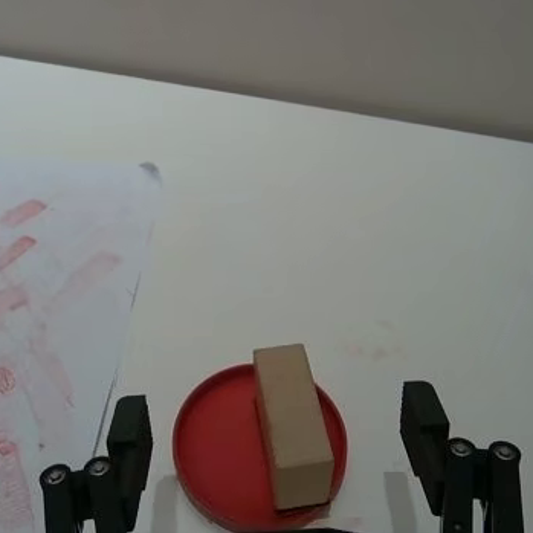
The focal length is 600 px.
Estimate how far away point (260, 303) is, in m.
0.280
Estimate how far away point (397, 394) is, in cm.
24.8
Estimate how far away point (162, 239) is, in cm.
30.4
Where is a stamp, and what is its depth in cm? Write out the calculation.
Pixel: (290, 423)
Endpoints: (281, 345), (308, 506)
Apparent size = √((308 - 281)² + (506 - 345)²) = 163 px
True size ≈ 5.5 cm
Depth = focal length × true size / apparent size = 600 × 5.5 / 163 = 20.2 cm
